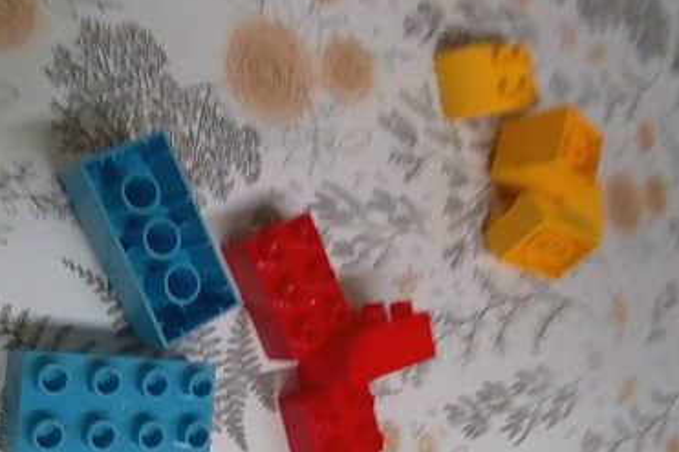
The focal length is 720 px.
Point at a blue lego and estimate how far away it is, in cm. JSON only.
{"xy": [136, 209], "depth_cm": 22.5}
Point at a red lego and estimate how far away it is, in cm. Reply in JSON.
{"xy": [282, 273], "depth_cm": 25.9}
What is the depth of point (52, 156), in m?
0.232
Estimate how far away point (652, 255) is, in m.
0.450
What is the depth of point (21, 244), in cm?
22.4
